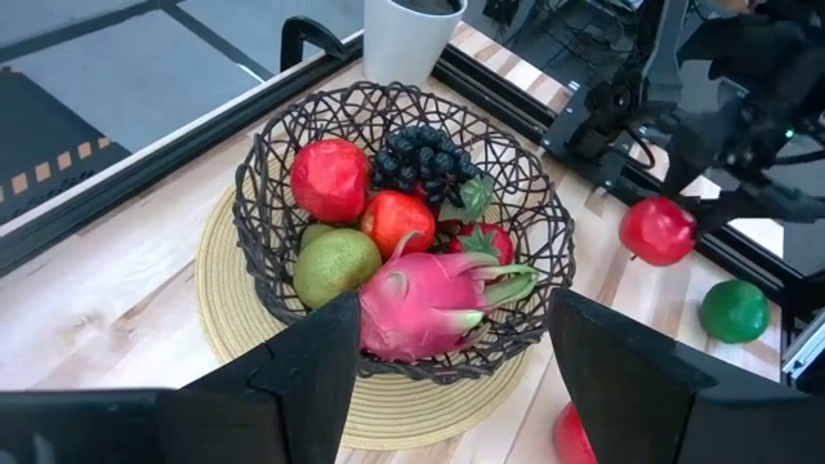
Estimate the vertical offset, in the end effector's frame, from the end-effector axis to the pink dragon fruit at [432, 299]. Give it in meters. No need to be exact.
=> down 0.10
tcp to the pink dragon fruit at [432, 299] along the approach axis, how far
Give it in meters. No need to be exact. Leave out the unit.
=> 0.19
